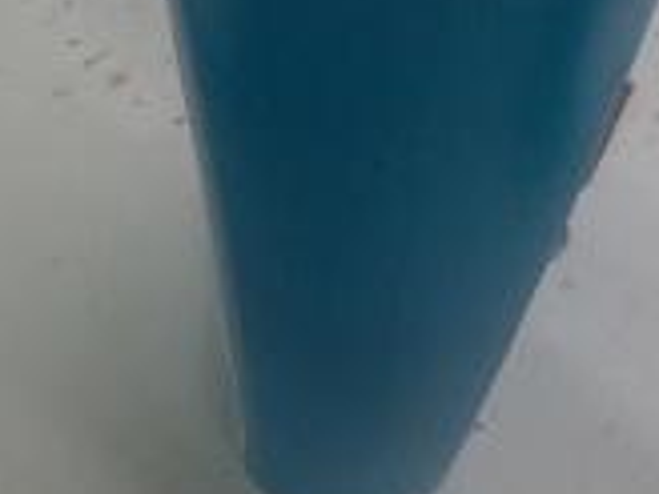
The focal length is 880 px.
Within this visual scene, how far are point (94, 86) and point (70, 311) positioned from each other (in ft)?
0.27

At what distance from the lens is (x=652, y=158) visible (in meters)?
0.28

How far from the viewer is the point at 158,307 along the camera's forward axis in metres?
0.24

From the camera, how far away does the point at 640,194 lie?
271 mm

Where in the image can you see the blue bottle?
(403, 114)

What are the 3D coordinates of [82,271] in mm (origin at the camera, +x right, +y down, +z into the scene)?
(-72, 7, 250)

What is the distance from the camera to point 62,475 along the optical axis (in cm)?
21.9

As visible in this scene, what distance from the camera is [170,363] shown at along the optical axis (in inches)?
9.29

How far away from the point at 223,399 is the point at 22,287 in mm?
69

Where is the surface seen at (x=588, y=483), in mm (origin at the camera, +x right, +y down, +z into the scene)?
(64, 59, 222)

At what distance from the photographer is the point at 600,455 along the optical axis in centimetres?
22.6

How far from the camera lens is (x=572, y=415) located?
9.09 inches

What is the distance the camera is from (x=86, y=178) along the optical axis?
0.27 metres
